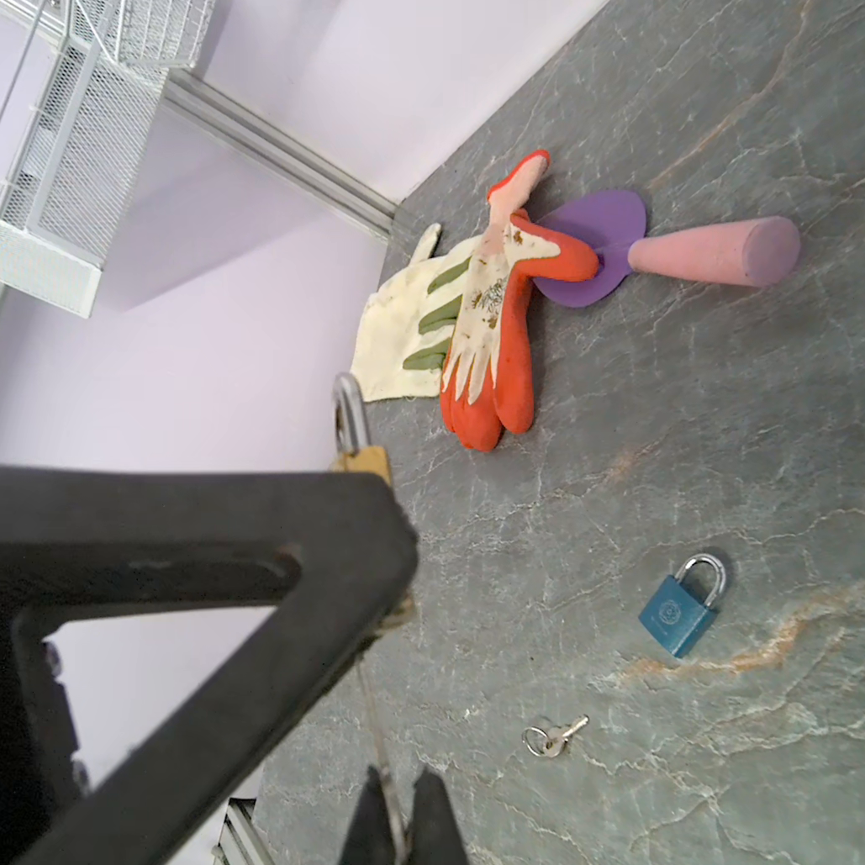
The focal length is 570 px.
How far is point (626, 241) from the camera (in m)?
0.346
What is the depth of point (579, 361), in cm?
35.8
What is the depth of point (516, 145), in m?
0.506
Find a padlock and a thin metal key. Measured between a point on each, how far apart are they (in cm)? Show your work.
Padlock: pixel (677, 618), depth ≈ 24.7 cm
Thin metal key: pixel (543, 744), depth ≈ 30.1 cm
Gap in the image plane ≈ 8.7 cm
Depth gap = 30.1 - 24.7 = 5.4 cm
Distance = √(gap in the image plane² + depth gap²) = √(8.7² + 5.4²) = 10.2 cm
